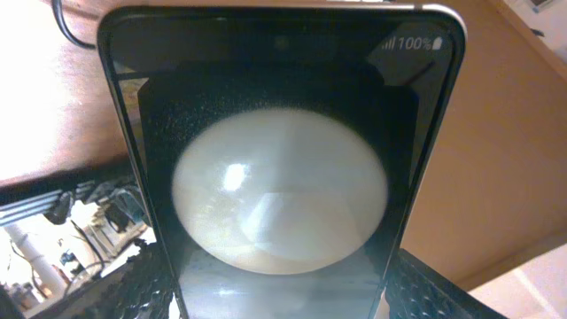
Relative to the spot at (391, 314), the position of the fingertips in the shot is higher.
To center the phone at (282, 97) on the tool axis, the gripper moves 1 millimetre right and 57 millimetres up.
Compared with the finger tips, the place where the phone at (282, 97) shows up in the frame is higher.
